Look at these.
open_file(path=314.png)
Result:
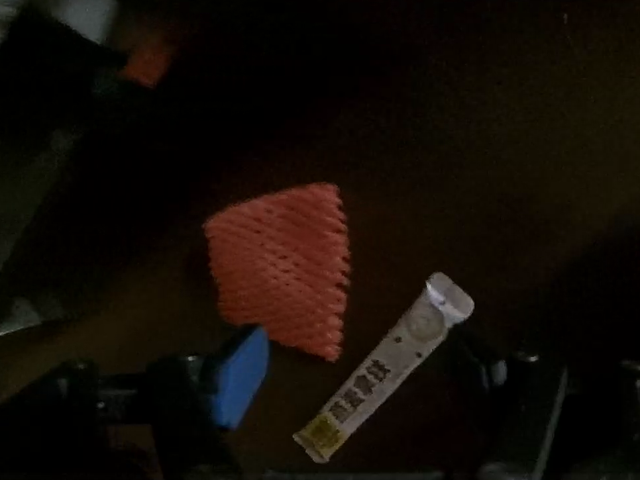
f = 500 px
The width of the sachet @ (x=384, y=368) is 25 millimetres.
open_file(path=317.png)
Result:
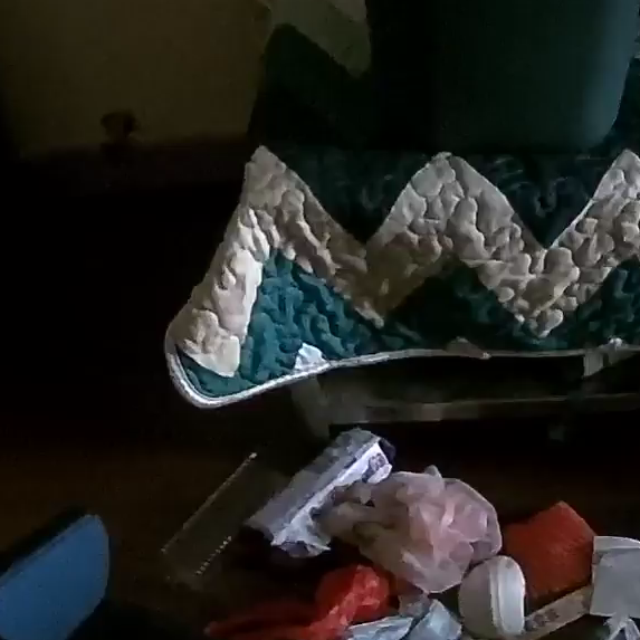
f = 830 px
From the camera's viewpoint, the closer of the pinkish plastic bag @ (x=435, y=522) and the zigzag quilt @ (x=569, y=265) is the zigzag quilt.
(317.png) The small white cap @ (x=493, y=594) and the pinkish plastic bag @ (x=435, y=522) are 92 millimetres apart.
